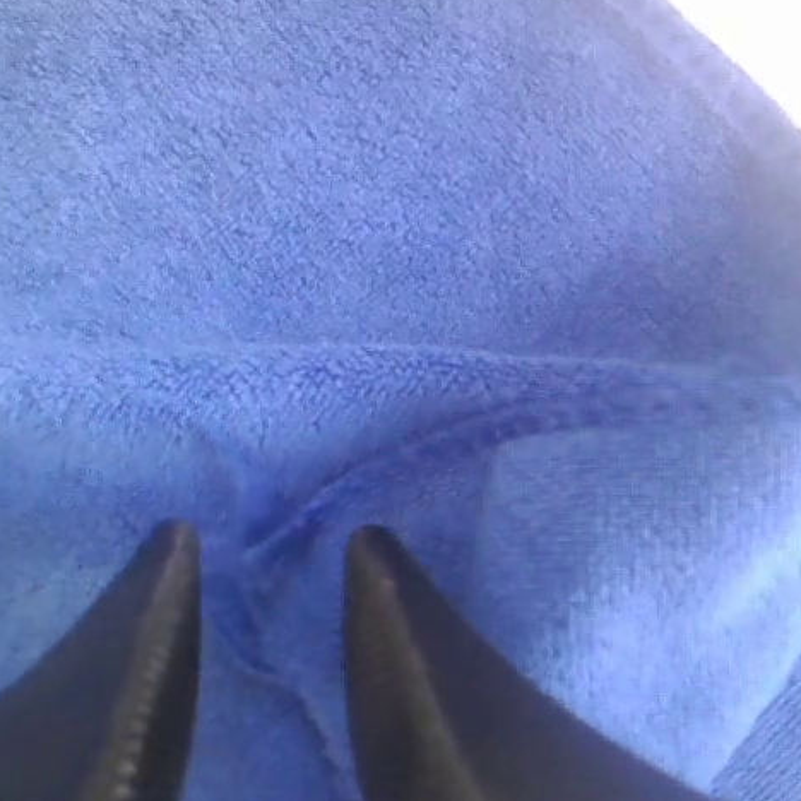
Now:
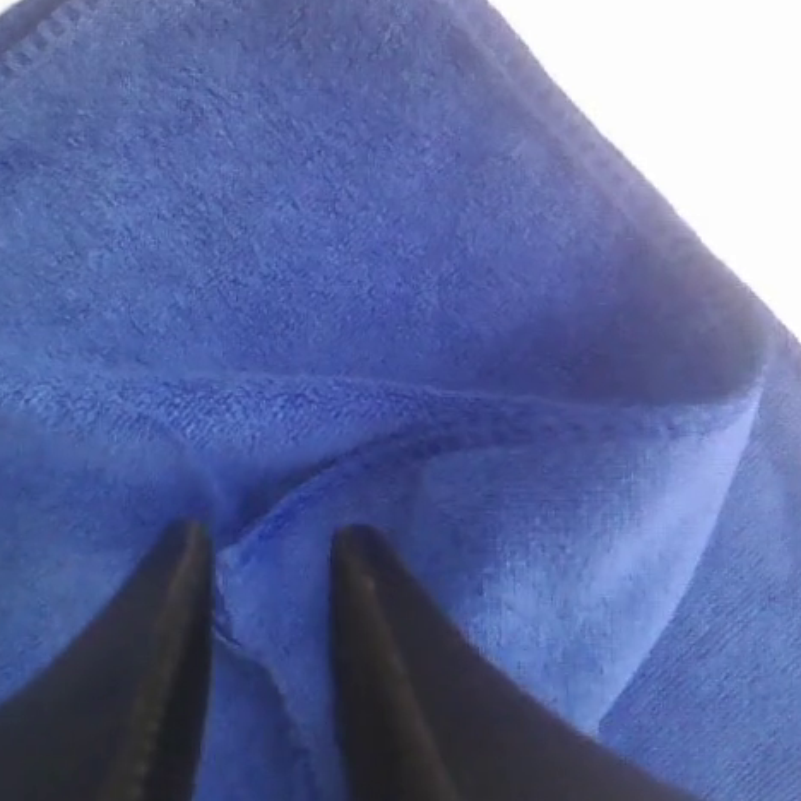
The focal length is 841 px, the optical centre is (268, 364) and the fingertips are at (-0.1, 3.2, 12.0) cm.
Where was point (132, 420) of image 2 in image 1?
[114, 408]
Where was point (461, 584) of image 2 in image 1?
[540, 614]
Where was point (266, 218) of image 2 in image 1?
[274, 151]
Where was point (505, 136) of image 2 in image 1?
[571, 31]
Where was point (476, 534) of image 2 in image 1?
[561, 549]
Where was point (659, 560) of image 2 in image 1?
[800, 573]
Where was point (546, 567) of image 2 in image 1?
[656, 592]
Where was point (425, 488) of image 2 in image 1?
[496, 484]
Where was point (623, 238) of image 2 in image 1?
[727, 153]
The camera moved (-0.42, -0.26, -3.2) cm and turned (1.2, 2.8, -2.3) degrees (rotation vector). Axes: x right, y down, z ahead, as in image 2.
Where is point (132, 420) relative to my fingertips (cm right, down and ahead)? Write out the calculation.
Match in image 1: (114, 408)
Lens distortion: small
With the camera's turn undone = (114, 408) rotated by (-1.2, -2.8, 2.3) degrees = (69, 419)
Parallax in x = 69 − 132 = -63 px
Pixels from centre = 69 − 268 = -199 px
Depth = (focal length × move right − pixels from centre × move ahead) / parallax = (841 × (-0.42) − (-199) × (-3.2)) / (-63) = (-353.22 − 636.8) / (-63) = -990.02 / (-63) = 15.7 cm
Right of the camera = (x − centre x) × depth / focal length = (132 − 268) × 15.7 / 841 = -2.5 cm
Down from the camera = (y − centre y) × depth / focal length = (420 − 364) × 15.7 / 841 = 1.0 cm
Offset = (right, down, depth) − fingertips = (-2.5, 1.0, 15.7) − (-0.1, 3.2, 12.0) = (-2.4, -2.2, 3.7) cm
Between the fingers? no
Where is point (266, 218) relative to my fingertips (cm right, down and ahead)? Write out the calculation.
Match in image 1: (274, 151)
Lens distortion: small
With the camera's turn undone = (274, 151) rotated by (-1.2, -2.8, 2.3) degrees = (241, 169)
Parallax in y = 169 − 218 = -49 px
Pixels from centre = 169 − 364 = -195 px
Depth = (focal length × move down − pixels from centre × move ahead) / parallax = (841 × (-0.26) − (-195) × (-3.2)) / (-49) = (-218.66 − 624) / (-49) = -842.66 / (-49) = 17.2 cm
Right of the camera = (x − centre x) × depth / focal length = (266 − 268) × 17.2 / 841 = 0.0 cm
Down from the camera = (y − centre y) × depth / focal length = (218 − 364) × 17.2 / 841 = -3.0 cm
Offset = (right, down, depth) − fingertips = (0.0, -3.0, 17.2) − (-0.1, 3.2, 12.0) = (0.1, -6.2, 5.2) cm
Between the fingers? no
